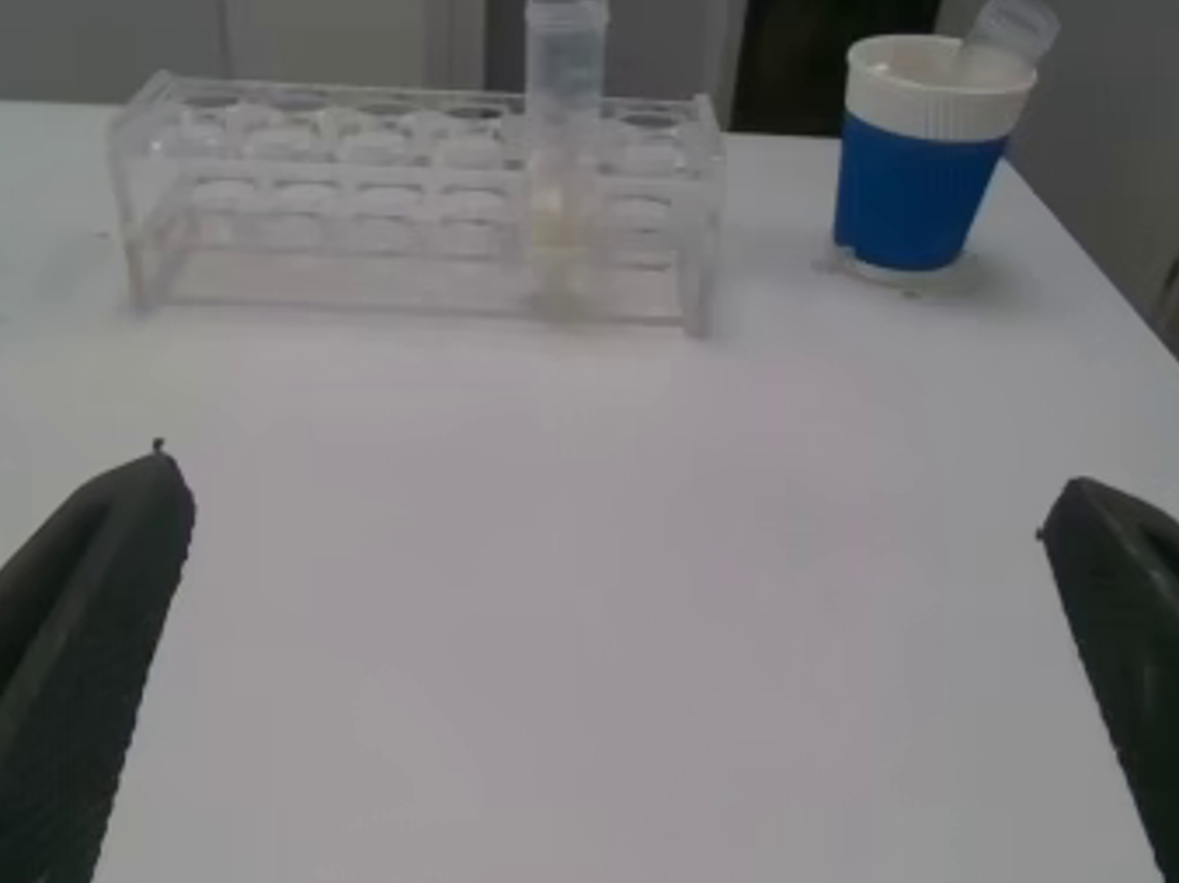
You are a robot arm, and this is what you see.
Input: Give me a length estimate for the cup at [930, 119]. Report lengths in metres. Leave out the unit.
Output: 0.102
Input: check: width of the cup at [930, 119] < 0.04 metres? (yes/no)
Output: No
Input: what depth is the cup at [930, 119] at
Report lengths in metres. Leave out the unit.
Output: 0.458
